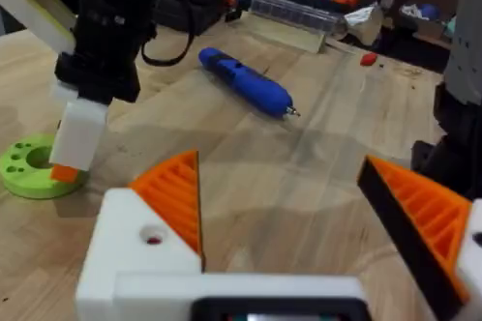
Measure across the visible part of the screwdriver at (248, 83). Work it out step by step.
Real size ≈ 4.1 cm
Opposite edges: (242, 94), (256, 73)
Apparent size = √((256 - 242)² + (94 - 73)²) = 25 px
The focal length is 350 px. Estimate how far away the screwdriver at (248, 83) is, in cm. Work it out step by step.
Distance = focal length × real size / apparent size = 350 × 4.1 / 25 = 57.4 cm
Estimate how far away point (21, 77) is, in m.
0.529
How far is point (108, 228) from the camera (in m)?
0.133
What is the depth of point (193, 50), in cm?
71.2
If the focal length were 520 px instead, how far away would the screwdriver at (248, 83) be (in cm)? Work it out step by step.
Distance = focal length × real size / apparent size = 520 × 4.1 / 25 = 85.3 cm
